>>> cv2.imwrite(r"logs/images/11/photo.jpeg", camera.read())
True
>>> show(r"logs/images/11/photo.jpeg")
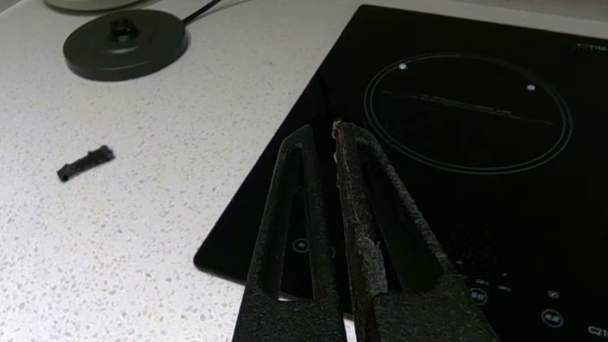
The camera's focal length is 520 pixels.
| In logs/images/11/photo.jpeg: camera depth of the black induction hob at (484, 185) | 42 centimetres. |
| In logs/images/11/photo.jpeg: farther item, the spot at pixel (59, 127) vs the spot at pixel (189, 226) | The spot at pixel (59, 127). |
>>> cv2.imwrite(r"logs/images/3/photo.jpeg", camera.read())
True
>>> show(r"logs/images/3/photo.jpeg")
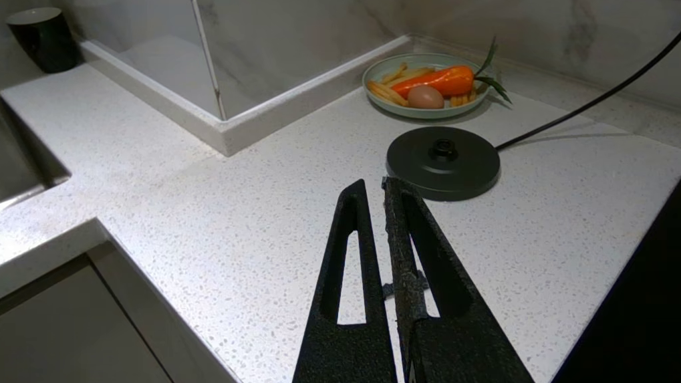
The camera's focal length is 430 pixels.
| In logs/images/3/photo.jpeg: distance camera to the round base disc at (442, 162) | 53 centimetres. |
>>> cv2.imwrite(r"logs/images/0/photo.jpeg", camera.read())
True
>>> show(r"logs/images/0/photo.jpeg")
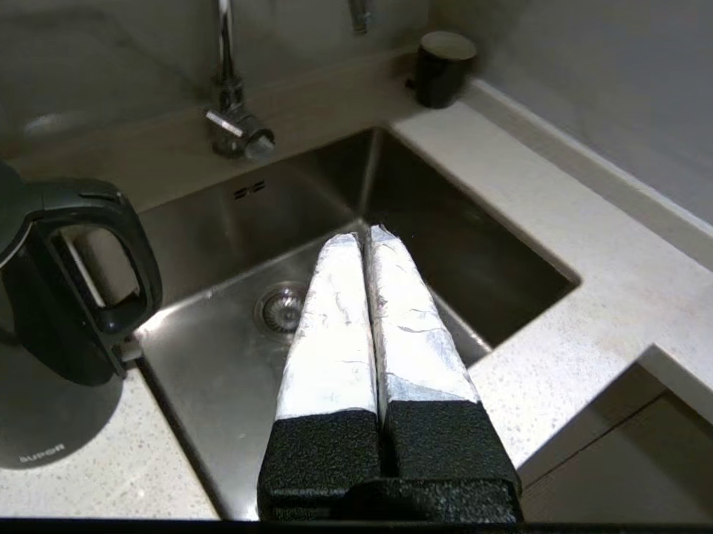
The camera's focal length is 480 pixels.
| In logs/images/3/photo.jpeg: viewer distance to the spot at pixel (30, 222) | 51 centimetres. |
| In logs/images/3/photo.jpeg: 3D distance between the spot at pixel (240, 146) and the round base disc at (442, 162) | 27 centimetres. |
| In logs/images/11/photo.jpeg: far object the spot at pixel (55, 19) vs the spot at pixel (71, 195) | The spot at pixel (55, 19). |
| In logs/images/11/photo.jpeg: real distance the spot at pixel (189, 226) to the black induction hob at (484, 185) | 24 centimetres. |
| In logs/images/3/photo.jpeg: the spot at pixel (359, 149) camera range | 59 centimetres. |
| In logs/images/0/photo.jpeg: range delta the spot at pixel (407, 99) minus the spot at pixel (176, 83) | 22 centimetres. |
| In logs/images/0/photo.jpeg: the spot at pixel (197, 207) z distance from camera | 67 centimetres. |
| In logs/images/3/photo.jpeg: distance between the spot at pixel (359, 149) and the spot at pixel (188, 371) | 51 centimetres. |
